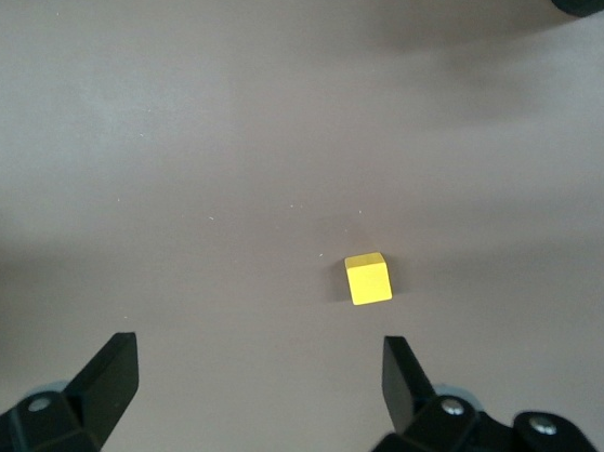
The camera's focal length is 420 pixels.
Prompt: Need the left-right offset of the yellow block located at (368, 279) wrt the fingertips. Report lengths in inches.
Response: Right: 4.3 in.

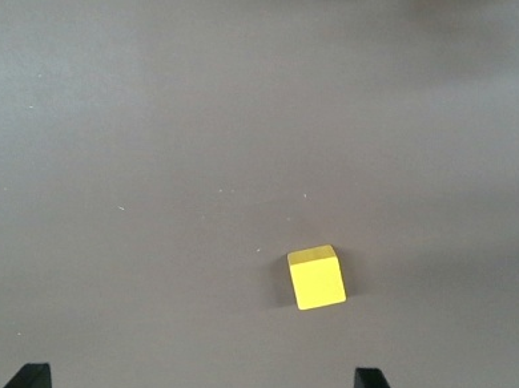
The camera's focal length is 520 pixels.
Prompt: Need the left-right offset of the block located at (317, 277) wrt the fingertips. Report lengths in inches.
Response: Right: 3.6 in.

